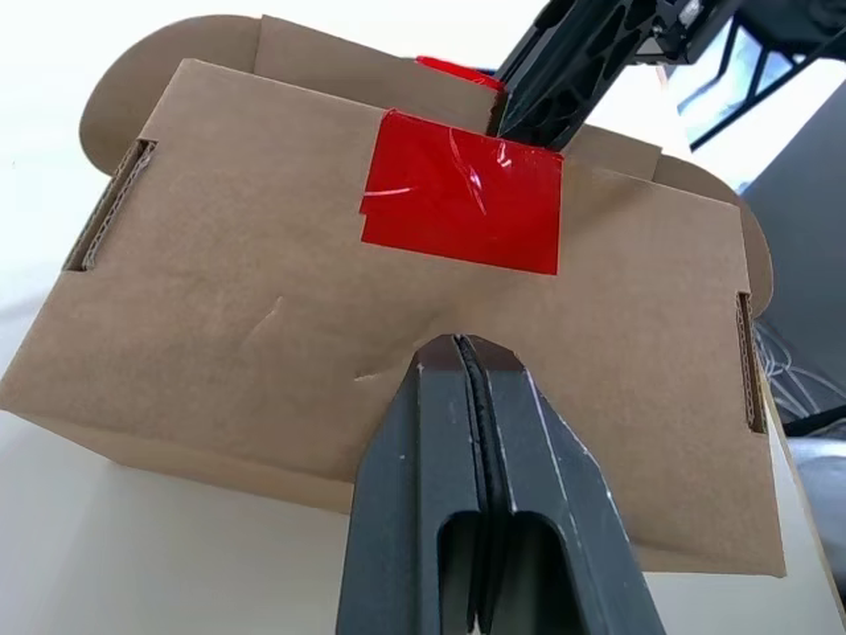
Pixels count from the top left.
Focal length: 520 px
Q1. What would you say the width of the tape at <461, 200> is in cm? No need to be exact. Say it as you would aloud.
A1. five centimetres

